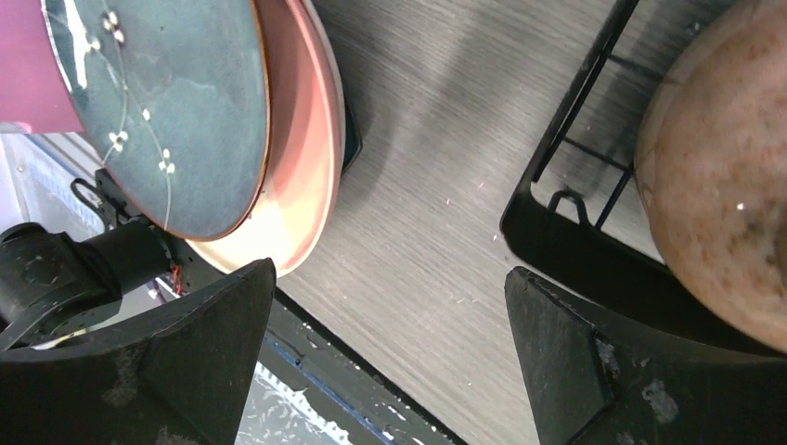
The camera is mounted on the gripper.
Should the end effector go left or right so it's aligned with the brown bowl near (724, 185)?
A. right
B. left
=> A
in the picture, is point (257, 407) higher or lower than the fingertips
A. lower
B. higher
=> A
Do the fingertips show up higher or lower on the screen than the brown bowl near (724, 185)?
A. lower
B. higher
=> A
